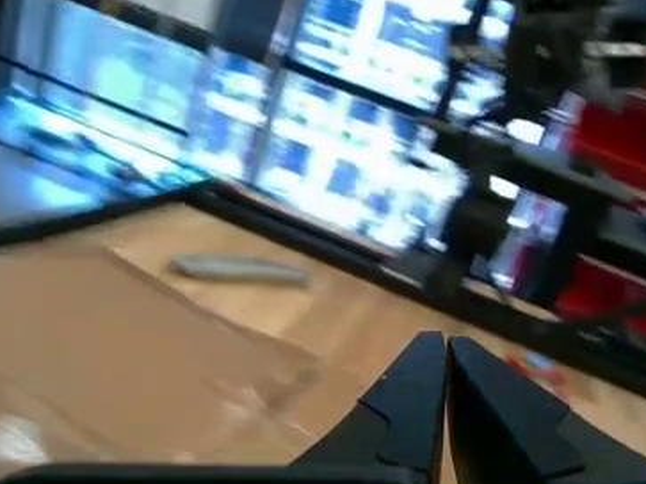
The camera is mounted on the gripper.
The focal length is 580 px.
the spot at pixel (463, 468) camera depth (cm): 8.7
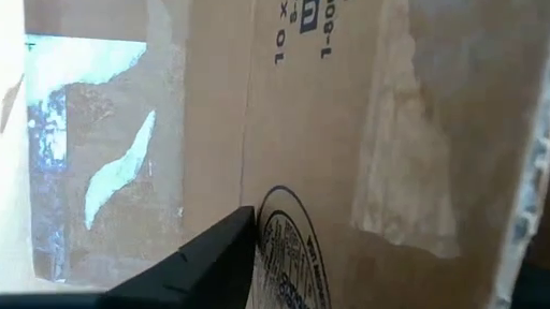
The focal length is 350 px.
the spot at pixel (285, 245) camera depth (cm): 9.0
